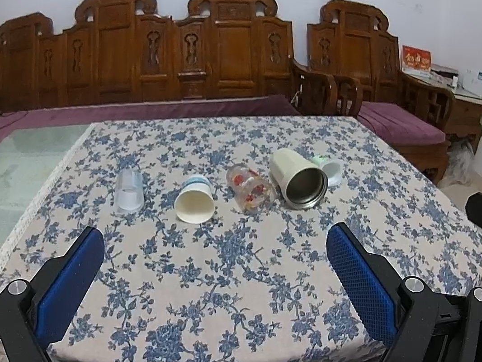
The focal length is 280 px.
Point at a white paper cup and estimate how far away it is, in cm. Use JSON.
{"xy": [195, 205], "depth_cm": 47.7}
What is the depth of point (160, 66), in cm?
152.5
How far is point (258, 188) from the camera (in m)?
0.52
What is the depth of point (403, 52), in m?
1.53
